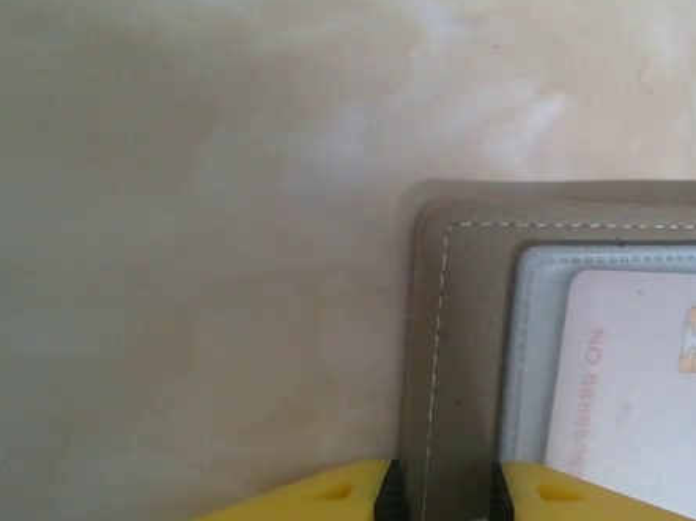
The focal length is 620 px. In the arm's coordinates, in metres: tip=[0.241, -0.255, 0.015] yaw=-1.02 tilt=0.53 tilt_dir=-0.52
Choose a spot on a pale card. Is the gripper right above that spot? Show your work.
Pale card: pixel (688, 384)
Spot straight below the gripper: (446, 489)
Error right in the image ≈ 0.040 m
Error up in the image ≈ 0.013 m
Image right, in the arm's axes = (cos(yaw), sin(yaw)) = (cos(-1.02), sin(-1.02)) = (0.523, -0.852)
Image up, in the arm's axes = (-sin(yaw), cos(yaw)) = (0.852, 0.523)
Move = error right * image right + error up * image up = 0.040 * (0.523, -0.852) + 0.013 * (0.852, 0.523) = (0.032, -0.027) m
Target = tip + move = (0.241, -0.255) + (0.032, -0.027) = (0.273, -0.282) m
Length of the move = sqrt(0.032^2 + (-0.027)^2) = 0.042 m
Lined up (within 0.02 m)? 0.042 >= 0.02, so no
